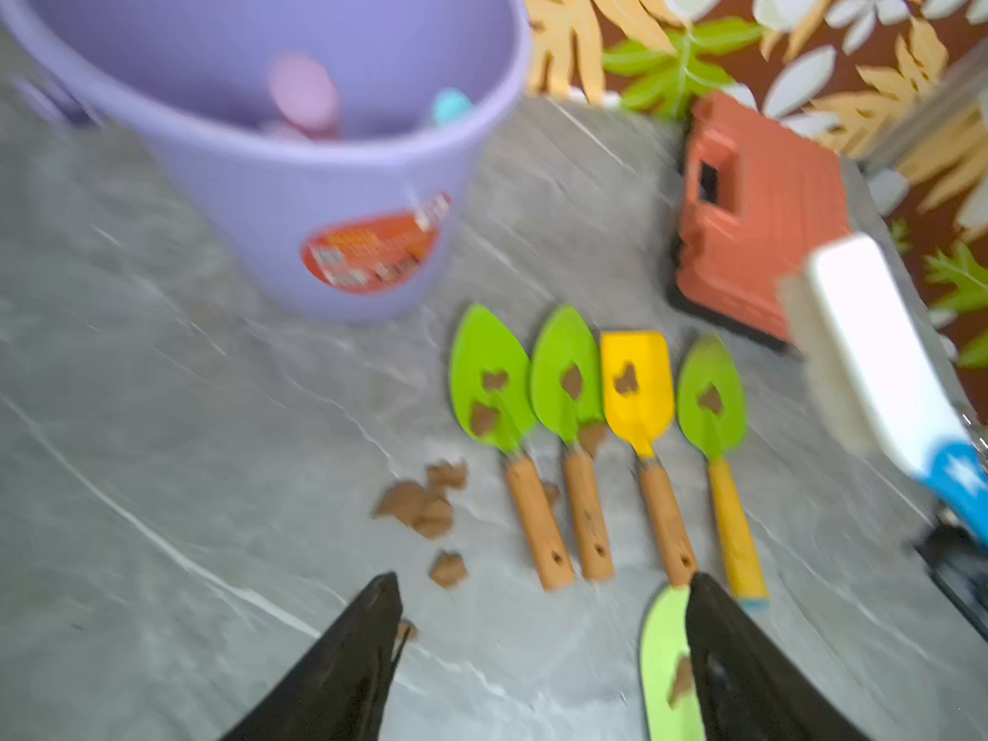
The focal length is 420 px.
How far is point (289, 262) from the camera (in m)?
0.23
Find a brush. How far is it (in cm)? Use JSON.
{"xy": [874, 384], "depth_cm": 15.9}
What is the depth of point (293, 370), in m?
0.29
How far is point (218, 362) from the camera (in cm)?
27.9
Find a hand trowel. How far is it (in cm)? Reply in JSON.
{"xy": [565, 364], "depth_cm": 35.1}
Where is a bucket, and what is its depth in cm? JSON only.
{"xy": [334, 217], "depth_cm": 19.4}
